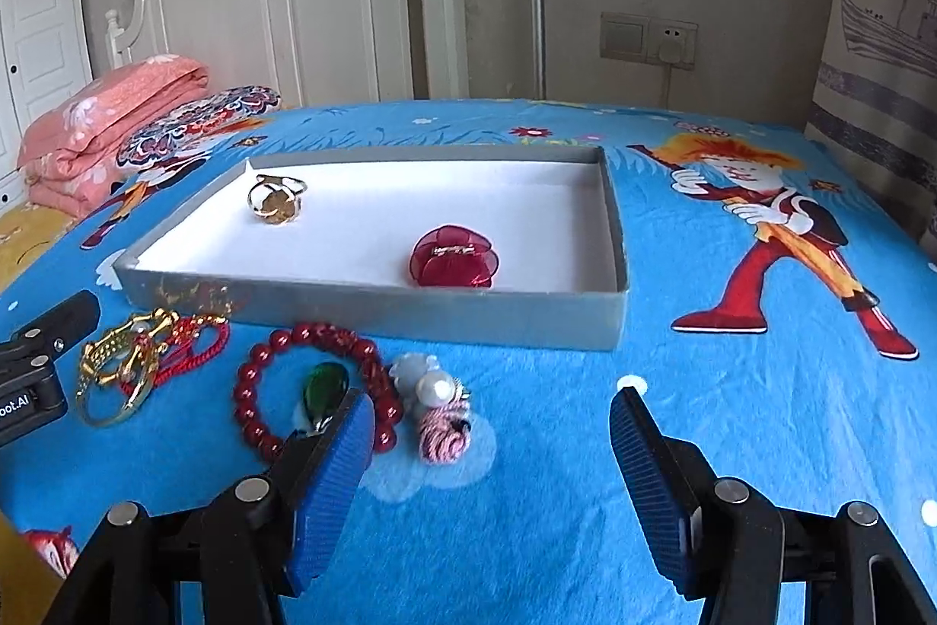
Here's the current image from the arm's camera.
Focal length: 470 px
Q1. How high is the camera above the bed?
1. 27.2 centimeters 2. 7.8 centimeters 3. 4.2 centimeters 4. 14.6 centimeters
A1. 4

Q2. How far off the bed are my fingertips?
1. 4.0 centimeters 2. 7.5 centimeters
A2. 1

